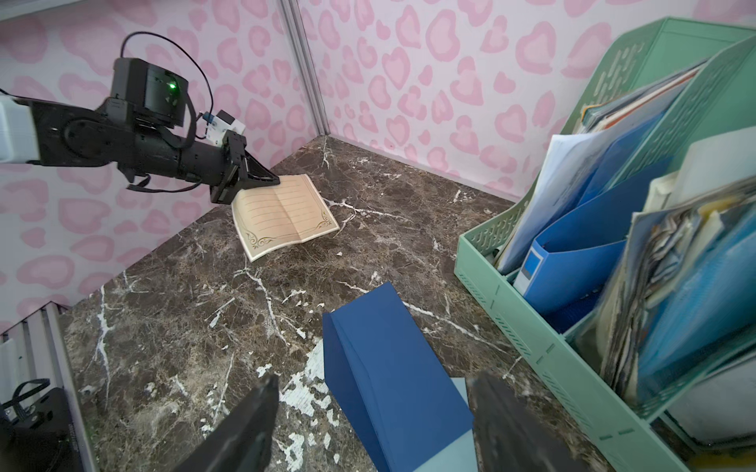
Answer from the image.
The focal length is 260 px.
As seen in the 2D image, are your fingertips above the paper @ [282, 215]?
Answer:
No.
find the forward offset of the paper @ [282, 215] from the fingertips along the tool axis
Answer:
34.1 centimeters.
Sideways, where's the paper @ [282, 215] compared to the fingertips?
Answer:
Left: 15.7 centimeters.
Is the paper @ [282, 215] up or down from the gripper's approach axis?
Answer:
Down.
